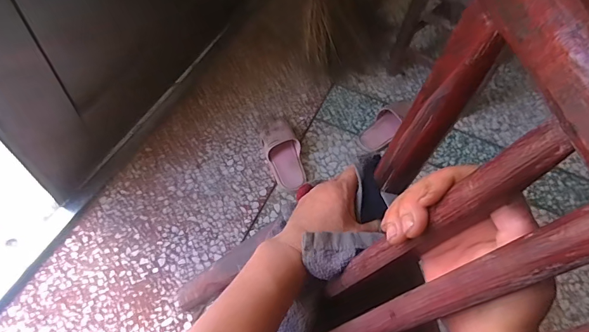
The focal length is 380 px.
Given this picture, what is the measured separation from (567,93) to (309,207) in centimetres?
25.9

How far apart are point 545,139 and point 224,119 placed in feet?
2.96

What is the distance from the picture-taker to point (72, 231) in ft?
2.71

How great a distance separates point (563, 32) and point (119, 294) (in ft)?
2.68

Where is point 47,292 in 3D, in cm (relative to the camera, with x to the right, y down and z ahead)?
(-48.6, 24.9, 75.6)

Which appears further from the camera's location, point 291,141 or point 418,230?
point 291,141

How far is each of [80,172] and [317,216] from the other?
68.8 centimetres

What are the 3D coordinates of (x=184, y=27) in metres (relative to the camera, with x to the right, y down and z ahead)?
(-0.315, -0.395, 1.097)

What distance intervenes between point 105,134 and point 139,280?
14.37 inches

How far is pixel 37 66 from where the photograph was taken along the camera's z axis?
0.67 meters

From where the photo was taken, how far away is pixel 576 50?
0.15 metres

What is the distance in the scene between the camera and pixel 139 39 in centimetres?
101.1

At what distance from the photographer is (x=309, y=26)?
3.420 ft

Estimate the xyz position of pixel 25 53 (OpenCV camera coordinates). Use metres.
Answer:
(-0.444, -0.187, 0.639)

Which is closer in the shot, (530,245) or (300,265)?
(530,245)

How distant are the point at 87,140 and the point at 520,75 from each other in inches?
48.73

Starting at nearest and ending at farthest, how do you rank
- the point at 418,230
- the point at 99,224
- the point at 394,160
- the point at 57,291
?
the point at 418,230 < the point at 394,160 < the point at 57,291 < the point at 99,224

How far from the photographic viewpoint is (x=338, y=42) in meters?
1.12

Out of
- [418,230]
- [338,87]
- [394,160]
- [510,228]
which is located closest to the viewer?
[510,228]

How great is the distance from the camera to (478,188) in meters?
0.20

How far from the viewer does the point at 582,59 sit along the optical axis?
0.474 feet

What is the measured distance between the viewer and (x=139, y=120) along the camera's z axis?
100.0cm

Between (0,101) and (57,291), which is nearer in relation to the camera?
(0,101)
